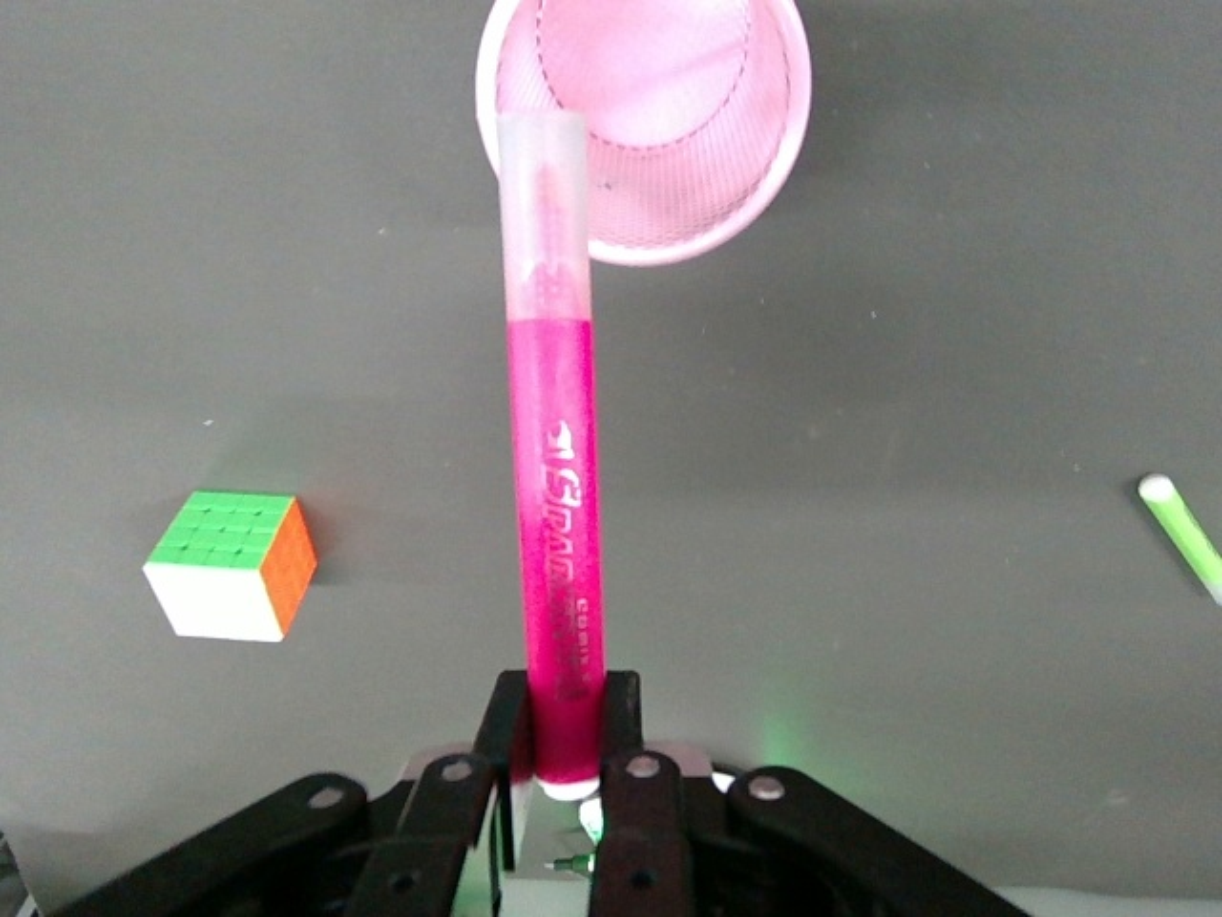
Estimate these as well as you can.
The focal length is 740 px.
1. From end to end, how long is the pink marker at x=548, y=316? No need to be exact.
It measures roughly 0.13 m.
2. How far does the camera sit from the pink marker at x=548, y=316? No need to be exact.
0.13 m from the camera.
